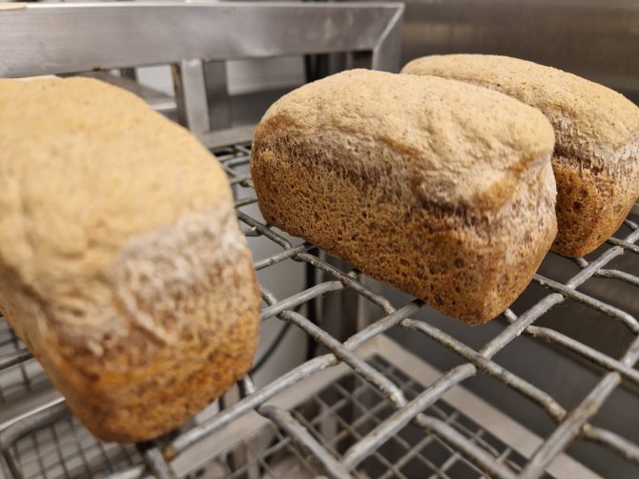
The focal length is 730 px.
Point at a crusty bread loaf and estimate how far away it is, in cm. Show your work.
Position in the image: (414, 184)
Endpoints: (257, 130), (554, 236)
Apparent size = √((554 - 257)² + (236 - 130)²) = 315 px
Real size ≈ 17.0 cm
Depth = focal length × real size / apparent size = 730 × 17.0 / 315 = 39.4 cm
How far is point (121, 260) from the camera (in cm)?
29.2
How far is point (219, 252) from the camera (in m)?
0.318
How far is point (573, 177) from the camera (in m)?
0.429
